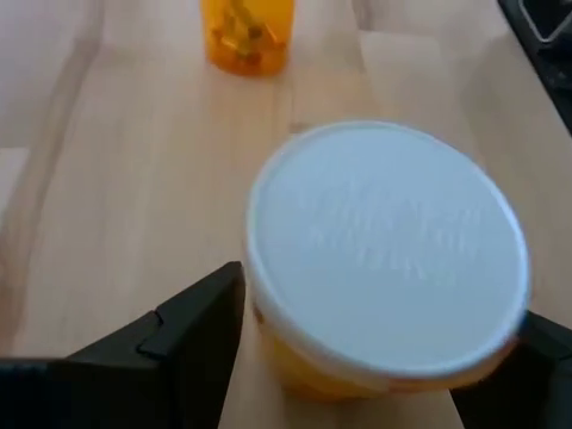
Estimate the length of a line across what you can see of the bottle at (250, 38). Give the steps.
Actual span ≈ 3.7 cm
Endpoints: (205, 38), (290, 38)
Apparent span = 290 - 205 = 85 px
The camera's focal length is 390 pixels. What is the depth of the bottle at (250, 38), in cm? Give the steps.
Depth = focal length * actual span / apparent span = 390 * 3.7 / 85 = 17.0 cm
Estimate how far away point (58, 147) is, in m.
0.143
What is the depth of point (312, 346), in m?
0.054
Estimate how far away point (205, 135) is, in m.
0.156
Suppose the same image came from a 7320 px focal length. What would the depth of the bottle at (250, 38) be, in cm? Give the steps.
Depth = focal length * actual span / apparent span = 7320 * 3.7 / 85 = 318.6 cm
